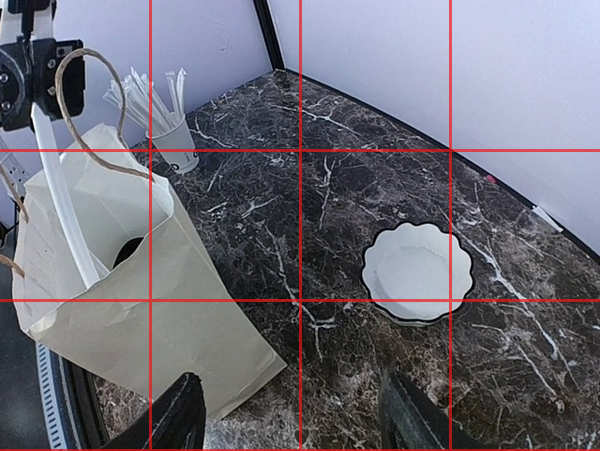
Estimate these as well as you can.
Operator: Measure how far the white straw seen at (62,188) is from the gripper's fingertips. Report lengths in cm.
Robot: 17
